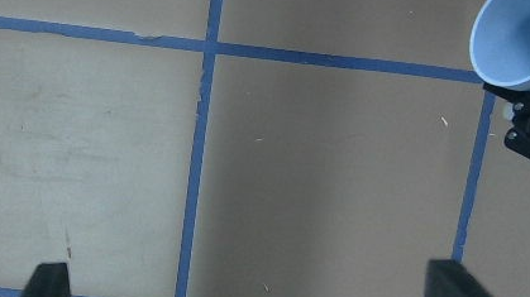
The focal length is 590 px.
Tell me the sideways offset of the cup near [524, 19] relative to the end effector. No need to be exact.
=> right 18 cm
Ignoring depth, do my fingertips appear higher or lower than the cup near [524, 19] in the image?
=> lower
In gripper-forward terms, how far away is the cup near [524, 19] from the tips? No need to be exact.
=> 23 cm
